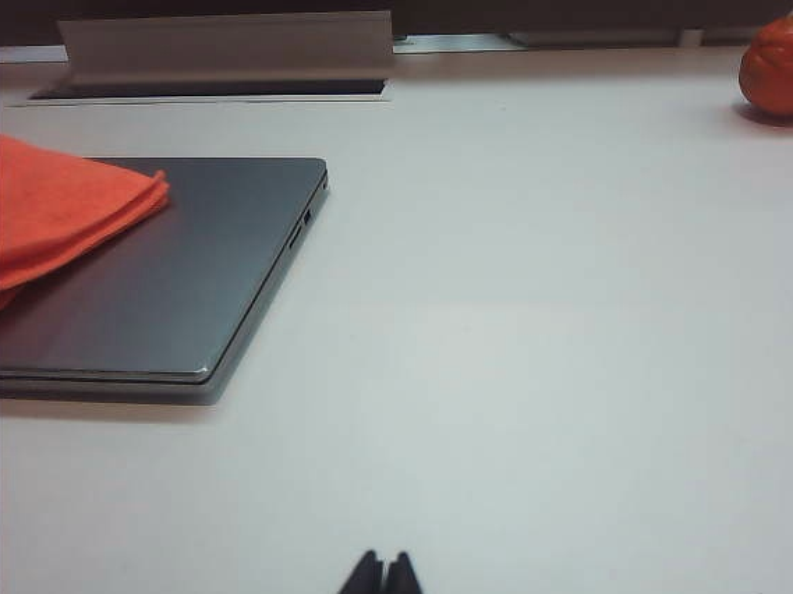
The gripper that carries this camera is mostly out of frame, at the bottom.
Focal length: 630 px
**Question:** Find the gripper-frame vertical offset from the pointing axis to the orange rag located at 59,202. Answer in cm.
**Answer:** For the arm to point straight at the orange rag located at 59,202, its up/down shift in the gripper's own frame is 4.6 centimetres down.

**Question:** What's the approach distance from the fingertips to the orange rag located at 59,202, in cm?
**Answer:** To be level with the orange rag located at 59,202, the gripper must still advance 28.5 centimetres.

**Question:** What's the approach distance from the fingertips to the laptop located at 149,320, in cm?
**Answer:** To be level with the laptop located at 149,320, the gripper must still advance 20.1 centimetres.

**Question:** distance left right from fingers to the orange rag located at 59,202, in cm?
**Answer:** The arm's lateral step to align the jaws with the orange rag located at 59,202 is 22.0 centimetres left.

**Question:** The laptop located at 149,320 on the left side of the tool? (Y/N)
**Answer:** Y

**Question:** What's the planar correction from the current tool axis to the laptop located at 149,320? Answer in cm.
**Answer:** In the gripper frame, pointing the fingers straight at the laptop located at 149,320 calls for a shift of 13.9 centimetres left and 7.4 centimetres down.

